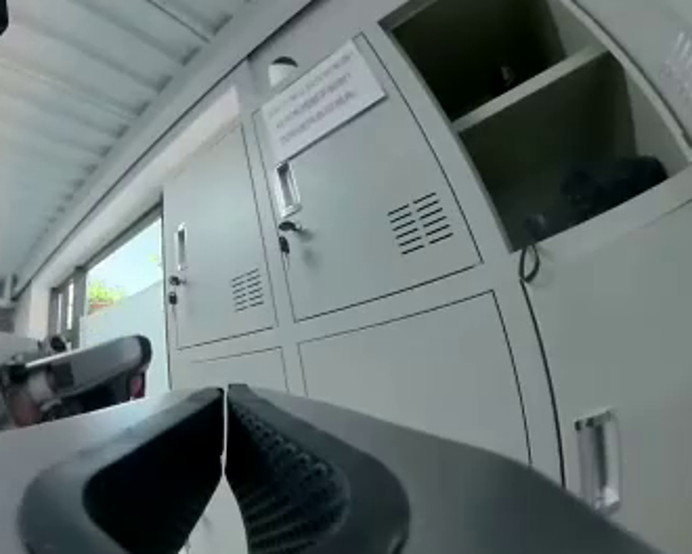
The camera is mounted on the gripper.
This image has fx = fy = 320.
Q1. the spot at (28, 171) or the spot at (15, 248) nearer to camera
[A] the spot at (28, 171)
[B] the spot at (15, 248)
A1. A

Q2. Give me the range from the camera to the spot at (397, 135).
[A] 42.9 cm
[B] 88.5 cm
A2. A

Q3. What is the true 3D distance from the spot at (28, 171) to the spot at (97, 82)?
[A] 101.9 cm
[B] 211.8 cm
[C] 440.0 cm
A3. A

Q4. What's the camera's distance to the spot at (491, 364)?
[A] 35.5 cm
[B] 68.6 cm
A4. A

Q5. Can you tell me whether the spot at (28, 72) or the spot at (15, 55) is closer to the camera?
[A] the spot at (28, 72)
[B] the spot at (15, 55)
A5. B

